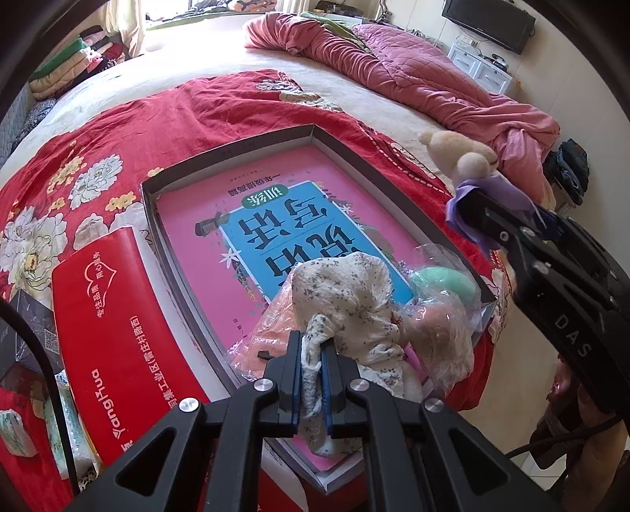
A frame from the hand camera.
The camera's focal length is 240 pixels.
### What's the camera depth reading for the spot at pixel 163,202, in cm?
Approximately 20.3 cm

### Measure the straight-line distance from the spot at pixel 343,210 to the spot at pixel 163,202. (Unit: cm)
Approximately 18.7 cm

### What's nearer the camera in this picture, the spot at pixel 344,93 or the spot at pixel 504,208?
The spot at pixel 504,208

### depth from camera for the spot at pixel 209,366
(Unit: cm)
Approximately 11.3 cm

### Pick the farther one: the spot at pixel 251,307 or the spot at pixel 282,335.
The spot at pixel 251,307

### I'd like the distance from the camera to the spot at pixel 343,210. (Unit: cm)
Approximately 24.1 cm

